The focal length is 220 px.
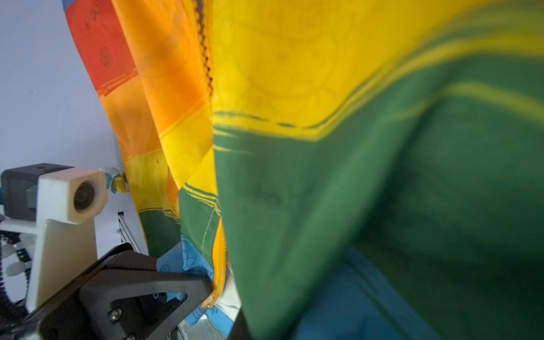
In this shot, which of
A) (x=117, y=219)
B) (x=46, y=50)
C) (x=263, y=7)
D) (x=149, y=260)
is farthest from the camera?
(x=117, y=219)

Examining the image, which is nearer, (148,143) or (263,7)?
(263,7)

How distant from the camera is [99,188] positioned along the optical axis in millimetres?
158

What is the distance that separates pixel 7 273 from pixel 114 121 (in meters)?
0.121

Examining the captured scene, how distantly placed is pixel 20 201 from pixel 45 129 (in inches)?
18.17

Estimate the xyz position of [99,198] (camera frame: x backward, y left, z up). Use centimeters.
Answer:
(-15.9, 12.5, -1.9)

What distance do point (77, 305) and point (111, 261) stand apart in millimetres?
31

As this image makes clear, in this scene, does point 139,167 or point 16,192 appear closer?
point 16,192

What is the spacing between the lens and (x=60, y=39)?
0.450 meters

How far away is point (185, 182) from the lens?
141 millimetres

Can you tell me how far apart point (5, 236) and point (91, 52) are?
0.132 m

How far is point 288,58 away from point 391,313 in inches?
3.02

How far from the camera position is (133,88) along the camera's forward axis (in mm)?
173

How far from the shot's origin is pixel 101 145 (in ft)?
1.671

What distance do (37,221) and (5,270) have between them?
0.038 metres

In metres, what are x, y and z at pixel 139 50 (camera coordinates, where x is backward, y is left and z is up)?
(-0.123, 0.074, 0.062)

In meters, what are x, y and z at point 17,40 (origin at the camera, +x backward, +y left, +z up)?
(-0.416, 0.483, 0.230)

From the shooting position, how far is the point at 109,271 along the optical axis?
156 millimetres

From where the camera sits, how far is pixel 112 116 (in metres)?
0.193

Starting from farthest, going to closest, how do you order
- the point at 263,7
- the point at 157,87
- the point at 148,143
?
the point at 148,143, the point at 157,87, the point at 263,7

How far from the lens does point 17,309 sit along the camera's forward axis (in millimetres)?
134

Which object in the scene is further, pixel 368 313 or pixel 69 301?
pixel 69 301

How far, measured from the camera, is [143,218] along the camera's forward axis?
22.0cm
